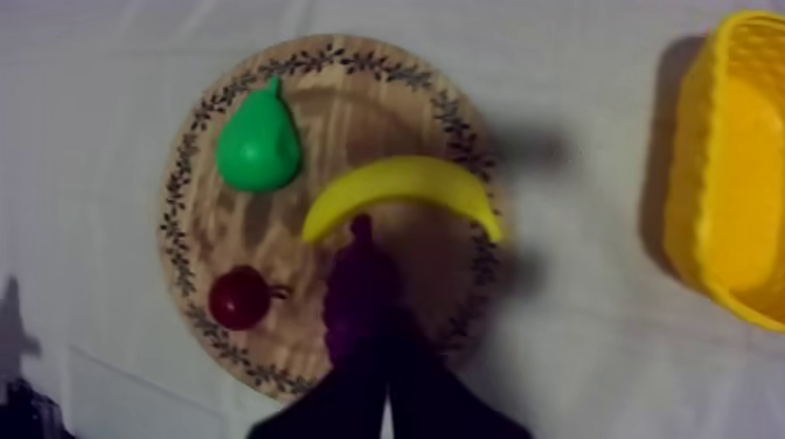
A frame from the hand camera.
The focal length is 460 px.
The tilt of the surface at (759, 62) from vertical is 8°.
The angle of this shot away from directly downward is 9°.
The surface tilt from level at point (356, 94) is 13°.
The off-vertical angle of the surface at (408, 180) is 83°.
